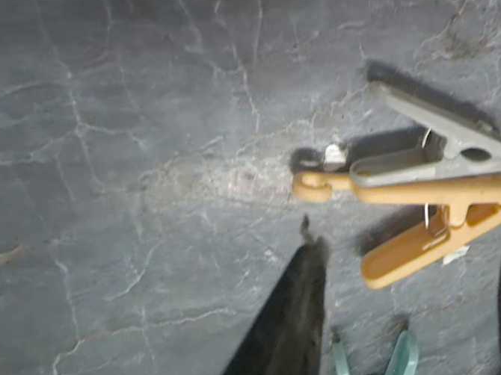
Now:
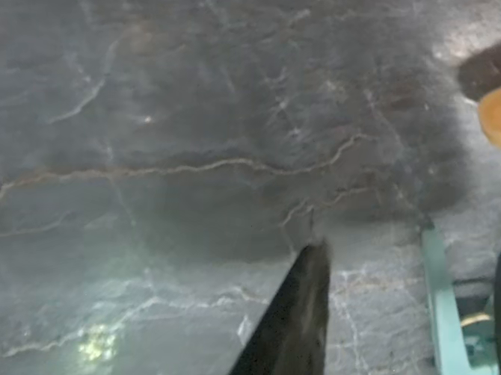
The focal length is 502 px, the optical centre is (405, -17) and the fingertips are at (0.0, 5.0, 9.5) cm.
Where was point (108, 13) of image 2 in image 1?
[151, 233]
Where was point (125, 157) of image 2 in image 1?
[152, 316]
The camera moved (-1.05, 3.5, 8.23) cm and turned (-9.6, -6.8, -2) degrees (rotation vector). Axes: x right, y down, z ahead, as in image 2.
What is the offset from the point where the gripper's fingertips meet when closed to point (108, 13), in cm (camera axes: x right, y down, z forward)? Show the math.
Match in image 1: (151, 233)
Lens distortion: small
With the camera's turn undone = (151, 233) rotated by (9.6, 6.8, 2) degrees = (229, 119)
Parallax in x = 229 - 108 = 121 px
Pixels from centre = 229 - 405 = -176 px
Depth = (focal length * move right - pixels from centre * move ahead) / parallax = (502 * (-1.05) - (-176) * 8.23) / 121 = (-527.1 - (-1448.48)) / 121 = 921.38 / 121 = 7.6 cm
Right of the camera = (x - centre x) * depth / focal length = (108 - 405) * 7.6 / 502 = -4.5 cm
Down from the camera = (y - centre y) * depth / focal length = (13 - (-17)) * 7.6 / 502 = 0.5 cm
From the fingertips = (right, down, depth) - fingertips = (-4.5, 0.5, 7.6) - (0.0, 5.0, 9.5) = (-4.5, -4.5, -1.9) cm
Between the fingers? no
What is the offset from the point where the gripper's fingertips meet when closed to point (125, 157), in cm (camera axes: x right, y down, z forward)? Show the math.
Match in image 1: (152, 316)
Lens distortion: small
With the camera's turn undone = (152, 316) rotated by (9.6, 6.8, 2) degrees = (232, 187)
Parallax in x = 232 - 125 = 107 px
Pixels from centre = 232 - 405 = -173 px
Depth = (focal length * move right - pixels from centre * move ahead) / parallax = (502 * (-1.05) - (-173) * 8.23) / 107 = (-527.1 - (-1423.79)) / 107 = 896.69 / 107 = 8.4 cm
Right of the camera: about -4.7 cm
Down from the camera: about 2.7 cm
From the fingertips = (right, down, depth) - fingertips = (-4.7, 2.7, 8.4) - (0.0, 5.0, 9.5) = (-4.7, -2.3, -1.1) cm
Between the fingers? no
